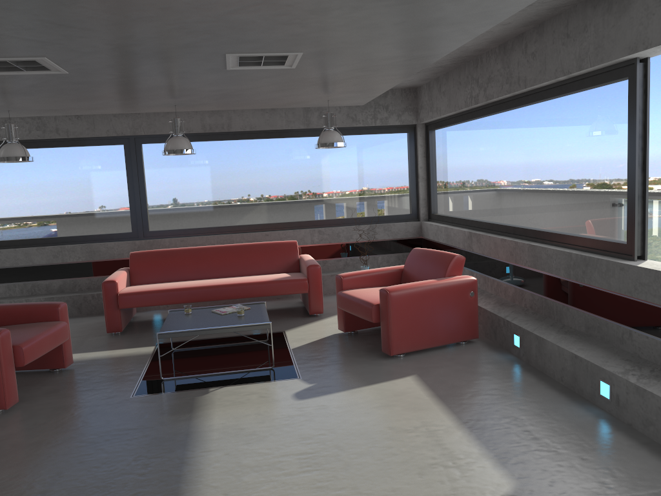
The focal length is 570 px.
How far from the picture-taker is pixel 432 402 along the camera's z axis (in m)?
4.30

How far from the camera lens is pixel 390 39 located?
13.0 feet

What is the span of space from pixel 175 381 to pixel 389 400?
76.7 inches

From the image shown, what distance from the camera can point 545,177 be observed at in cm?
562

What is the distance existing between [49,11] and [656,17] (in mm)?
3710

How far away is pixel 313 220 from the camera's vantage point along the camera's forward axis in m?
8.73

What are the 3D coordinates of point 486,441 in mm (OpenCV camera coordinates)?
(991, 1229, 3639)

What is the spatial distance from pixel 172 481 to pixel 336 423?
1.18m

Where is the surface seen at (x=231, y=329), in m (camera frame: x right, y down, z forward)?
(-0.89, 0.73, 5.15)

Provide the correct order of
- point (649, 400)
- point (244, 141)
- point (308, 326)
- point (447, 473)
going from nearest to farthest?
1. point (447, 473)
2. point (649, 400)
3. point (308, 326)
4. point (244, 141)

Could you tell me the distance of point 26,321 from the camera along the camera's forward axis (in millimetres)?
5425

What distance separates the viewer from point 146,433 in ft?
13.2

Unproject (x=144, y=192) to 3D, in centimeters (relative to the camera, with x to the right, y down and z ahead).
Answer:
(-268, -81, 828)

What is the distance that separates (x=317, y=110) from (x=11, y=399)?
18.3 feet

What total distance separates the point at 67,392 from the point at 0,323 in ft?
3.68

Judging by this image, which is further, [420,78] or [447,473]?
[420,78]

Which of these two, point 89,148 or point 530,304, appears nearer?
point 530,304

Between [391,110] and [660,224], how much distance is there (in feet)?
13.0

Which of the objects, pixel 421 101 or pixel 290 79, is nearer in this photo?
pixel 290 79

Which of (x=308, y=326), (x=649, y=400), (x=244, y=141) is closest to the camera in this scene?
(x=649, y=400)

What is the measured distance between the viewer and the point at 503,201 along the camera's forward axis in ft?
21.5

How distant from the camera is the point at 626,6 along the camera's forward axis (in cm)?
405

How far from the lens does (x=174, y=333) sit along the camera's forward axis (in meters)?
5.07
